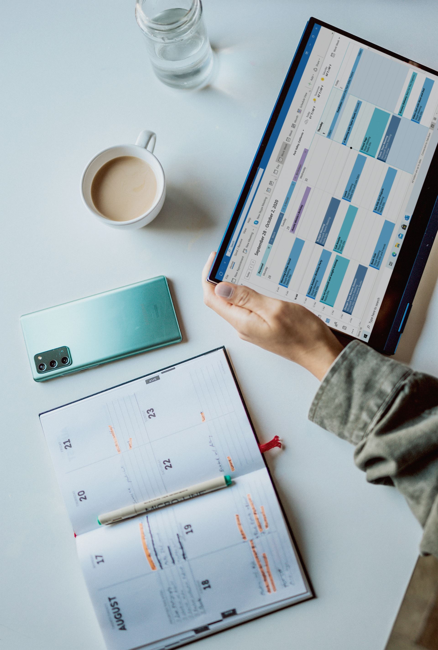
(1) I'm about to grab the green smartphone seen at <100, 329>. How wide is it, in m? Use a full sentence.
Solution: Edge to edge, the green smartphone seen at <100, 329> spans 0.071 m.
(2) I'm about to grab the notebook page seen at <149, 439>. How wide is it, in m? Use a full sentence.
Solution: Edge to edge, the notebook page seen at <149, 439> spans 0.120 m.
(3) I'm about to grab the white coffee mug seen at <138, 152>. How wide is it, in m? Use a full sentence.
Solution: Edge to edge, the white coffee mug seen at <138, 152> spans 0.085 m.
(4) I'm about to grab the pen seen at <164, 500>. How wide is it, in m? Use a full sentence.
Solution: Edge to edge, the pen seen at <164, 500> spans 0.010 m.
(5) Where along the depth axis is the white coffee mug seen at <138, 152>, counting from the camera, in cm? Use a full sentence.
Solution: The camera is separated from the white coffee mug seen at <138, 152> by 63.6 cm.
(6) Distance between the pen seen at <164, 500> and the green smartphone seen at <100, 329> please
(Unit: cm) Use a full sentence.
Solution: The Euclidean distance from the pen seen at <164, 500> to the green smartphone seen at <100, 329> measures 18.9 cm.
